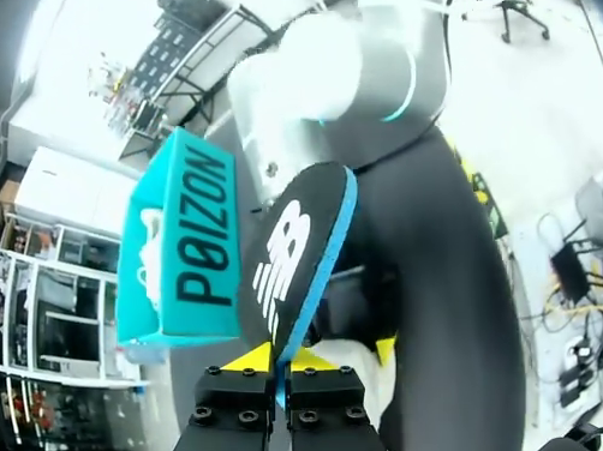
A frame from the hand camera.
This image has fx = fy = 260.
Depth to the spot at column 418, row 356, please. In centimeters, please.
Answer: About 23.8 centimeters from the camera.
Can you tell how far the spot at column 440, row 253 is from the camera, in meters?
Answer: It's roughly 0.262 meters from the lens.
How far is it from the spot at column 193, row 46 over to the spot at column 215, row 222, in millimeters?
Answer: Estimated: 2301 millimeters.
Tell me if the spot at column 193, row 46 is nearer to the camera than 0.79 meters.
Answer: No
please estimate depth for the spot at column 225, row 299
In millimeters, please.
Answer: Its depth is about 391 millimeters.
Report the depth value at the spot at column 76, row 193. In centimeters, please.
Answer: Roughly 205.5 centimeters.
